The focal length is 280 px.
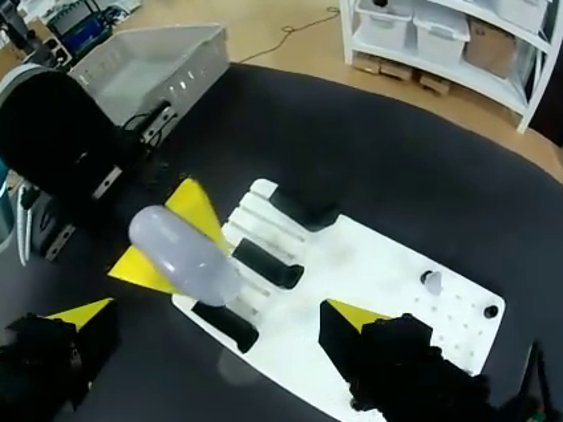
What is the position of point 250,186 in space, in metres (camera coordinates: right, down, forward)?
(-0.034, -0.027, 0.304)

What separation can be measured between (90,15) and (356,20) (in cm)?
350.9

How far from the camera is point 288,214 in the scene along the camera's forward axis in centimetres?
25.3

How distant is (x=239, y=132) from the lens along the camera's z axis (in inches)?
13.58

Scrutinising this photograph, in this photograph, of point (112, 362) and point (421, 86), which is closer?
point (112, 362)

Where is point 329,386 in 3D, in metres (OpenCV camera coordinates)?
(0.046, 0.143, 0.196)

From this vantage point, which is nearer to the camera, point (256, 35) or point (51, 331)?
point (51, 331)

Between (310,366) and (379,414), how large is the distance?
7.8 centimetres

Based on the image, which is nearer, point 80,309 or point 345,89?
point 80,309

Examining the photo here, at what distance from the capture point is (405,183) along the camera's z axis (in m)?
0.278

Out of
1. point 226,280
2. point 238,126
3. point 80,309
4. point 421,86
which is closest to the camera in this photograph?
point 80,309

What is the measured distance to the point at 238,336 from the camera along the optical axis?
0.680ft

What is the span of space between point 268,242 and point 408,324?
0.640ft

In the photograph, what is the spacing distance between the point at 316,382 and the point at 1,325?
477mm

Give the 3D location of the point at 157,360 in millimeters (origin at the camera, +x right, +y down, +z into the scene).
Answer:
(-115, 149, 227)

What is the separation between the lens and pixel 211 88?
0.400 meters

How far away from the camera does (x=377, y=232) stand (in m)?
0.252

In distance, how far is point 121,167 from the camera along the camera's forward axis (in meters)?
0.156

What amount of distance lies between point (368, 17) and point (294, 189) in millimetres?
1394

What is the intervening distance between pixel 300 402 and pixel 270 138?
284 millimetres

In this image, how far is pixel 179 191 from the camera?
135mm

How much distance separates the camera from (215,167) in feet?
1.063

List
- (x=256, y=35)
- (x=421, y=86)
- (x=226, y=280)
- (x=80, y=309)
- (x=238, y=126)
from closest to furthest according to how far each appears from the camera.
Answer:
(x=80, y=309) < (x=226, y=280) < (x=238, y=126) < (x=421, y=86) < (x=256, y=35)
